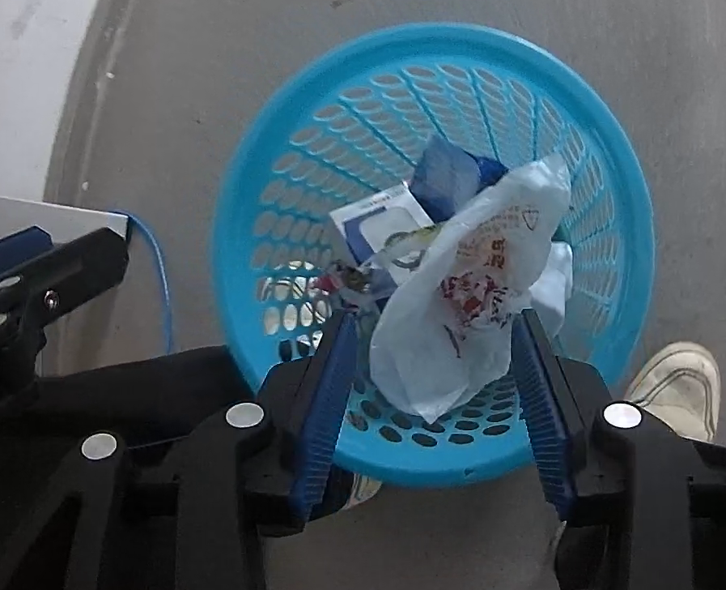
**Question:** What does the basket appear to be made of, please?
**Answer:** Plastic

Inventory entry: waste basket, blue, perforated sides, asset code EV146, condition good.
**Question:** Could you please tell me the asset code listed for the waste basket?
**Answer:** EV146

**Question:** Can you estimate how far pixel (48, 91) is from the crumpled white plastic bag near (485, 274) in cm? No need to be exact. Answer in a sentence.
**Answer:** Between the crumpled white plastic bag near (485, 274) and pixel (48, 91), the distance is 71 cm.

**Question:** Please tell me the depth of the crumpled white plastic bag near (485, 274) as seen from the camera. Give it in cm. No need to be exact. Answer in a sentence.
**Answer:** The crumpled white plastic bag near (485, 274) has a depth from the camera of 31 cm.

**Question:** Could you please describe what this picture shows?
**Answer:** A gripper with two dark jaws is held over a blue perforated basket containing a crumpled white bag and other discarded packaging on a grey floor.

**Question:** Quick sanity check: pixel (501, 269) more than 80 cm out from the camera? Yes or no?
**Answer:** no

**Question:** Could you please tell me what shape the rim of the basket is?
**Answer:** Round

